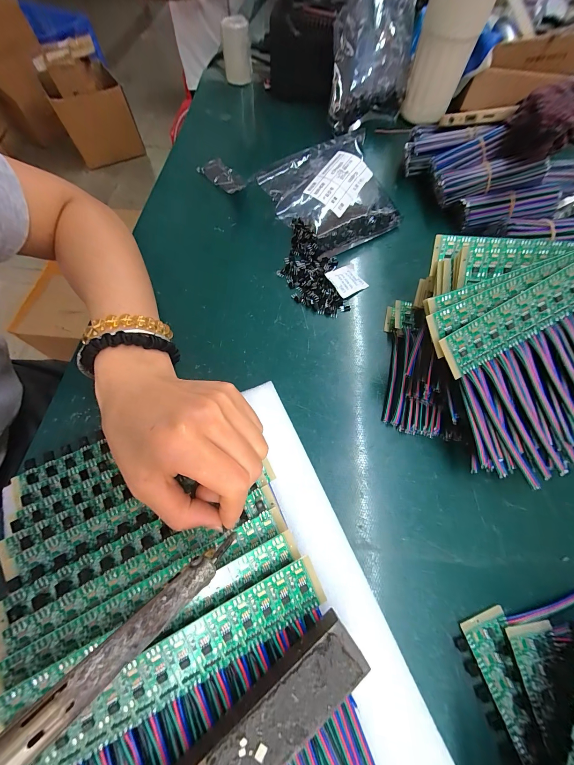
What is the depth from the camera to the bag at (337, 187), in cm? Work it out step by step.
Opposite edges: (257, 183), (362, 134)
Real size across the line of sight ≈ 13.8 cm
Size in the image = √((362 - 257)² + (183 - 134)²) = 116 px
Focal length ≈ 270 px
Depth = focal length · real size / size in the image = 270 · 13.8 / 116 = 32.1 cm
